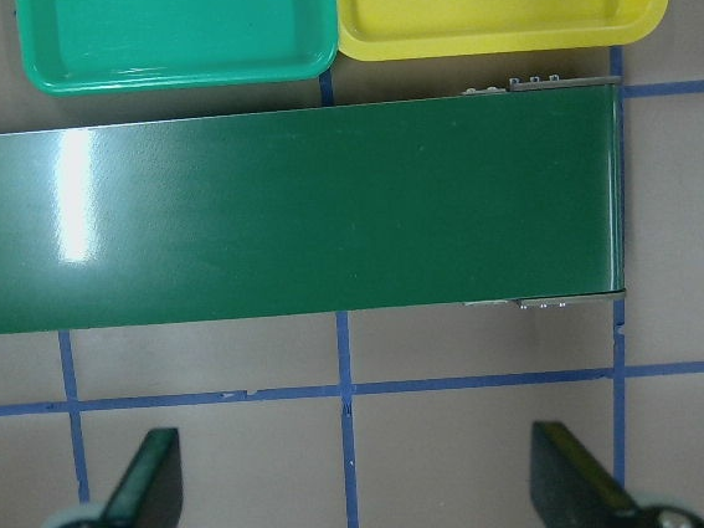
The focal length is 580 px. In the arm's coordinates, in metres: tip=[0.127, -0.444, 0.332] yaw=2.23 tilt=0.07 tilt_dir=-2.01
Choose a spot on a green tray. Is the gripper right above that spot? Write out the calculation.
Green tray: pixel (123, 11)
Going straight down, the gripper lands at: (337, 288)
Error right in the picture ≈ -0.169 m
Error up in the picture ≈ 0.223 m
Picture right, in the arm's axes = (cos(yaw), sin(yaw)) = (cos(2.23), sin(2.23)) = (-0.612, 0.790)
Picture up, in the arm's axes = (-sin(yaw), cos(yaw)) = (-0.790, -0.612)
Move = error right * picture right + error up * picture up = -0.169 * (-0.612, 0.790) + 0.223 * (-0.790, -0.612) = (-0.073, -0.270) m
Goal = tip + move = (0.127, -0.444) + (-0.073, -0.270) = (0.054, -0.714) m
Length of the move = sqrt((-0.073)^2 + (-0.270)^2) = 0.280 m
Lined up (within 0.02 m)? 0.280 >= 0.02, so no
